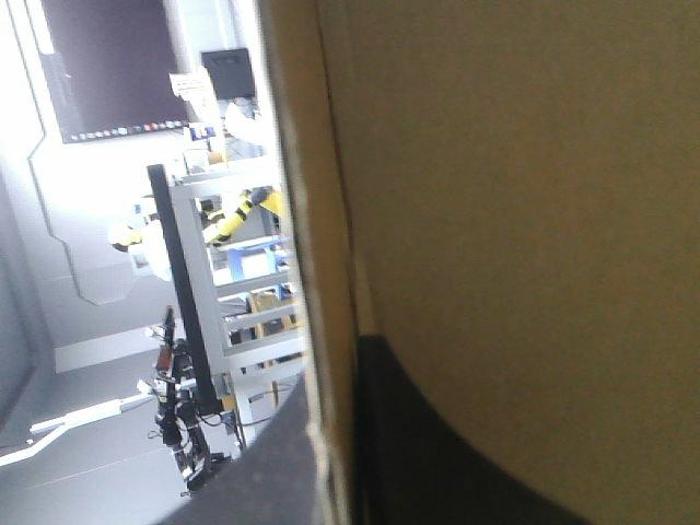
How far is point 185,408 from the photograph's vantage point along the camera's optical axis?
74.74 inches

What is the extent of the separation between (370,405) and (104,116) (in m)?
5.882

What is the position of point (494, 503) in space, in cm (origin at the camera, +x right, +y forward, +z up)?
(1.6, 6.0, -3.0)

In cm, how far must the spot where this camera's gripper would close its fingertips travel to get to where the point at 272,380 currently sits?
192.7

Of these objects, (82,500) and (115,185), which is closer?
(82,500)

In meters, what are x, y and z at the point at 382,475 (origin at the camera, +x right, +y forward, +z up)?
(0.005, 0.069, -0.030)

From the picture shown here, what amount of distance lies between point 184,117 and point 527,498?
595.8cm

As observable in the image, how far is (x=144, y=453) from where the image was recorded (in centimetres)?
424.6

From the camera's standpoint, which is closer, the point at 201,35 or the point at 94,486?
the point at 94,486

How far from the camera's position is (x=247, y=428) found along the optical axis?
2.049 m

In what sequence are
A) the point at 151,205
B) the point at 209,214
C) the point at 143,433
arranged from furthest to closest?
the point at 143,433
the point at 209,214
the point at 151,205

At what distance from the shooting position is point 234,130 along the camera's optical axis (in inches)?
92.87

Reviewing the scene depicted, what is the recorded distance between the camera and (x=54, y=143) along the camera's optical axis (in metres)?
5.223

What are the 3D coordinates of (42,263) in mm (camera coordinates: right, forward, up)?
(-3016, 5419, -277)

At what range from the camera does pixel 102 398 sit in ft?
16.702

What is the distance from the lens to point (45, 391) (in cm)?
524.3

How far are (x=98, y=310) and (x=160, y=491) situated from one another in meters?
2.505

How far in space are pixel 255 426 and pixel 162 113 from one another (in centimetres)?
428.1

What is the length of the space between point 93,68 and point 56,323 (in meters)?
2.601

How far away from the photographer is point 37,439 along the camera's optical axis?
7.007 feet

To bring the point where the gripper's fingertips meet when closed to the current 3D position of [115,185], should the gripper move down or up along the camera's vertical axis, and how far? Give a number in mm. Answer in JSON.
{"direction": "up", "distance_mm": 539}

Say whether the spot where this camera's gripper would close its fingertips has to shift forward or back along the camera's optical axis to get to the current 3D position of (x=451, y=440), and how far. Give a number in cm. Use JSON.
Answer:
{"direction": "back", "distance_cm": 4.3}

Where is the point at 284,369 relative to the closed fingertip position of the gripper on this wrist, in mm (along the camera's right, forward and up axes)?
(-226, 1860, -459)

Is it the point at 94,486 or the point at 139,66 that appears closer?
the point at 94,486

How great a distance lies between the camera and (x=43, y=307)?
5539 millimetres

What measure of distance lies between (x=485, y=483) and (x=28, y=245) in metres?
6.117

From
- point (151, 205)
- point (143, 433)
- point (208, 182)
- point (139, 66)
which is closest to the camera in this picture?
point (208, 182)
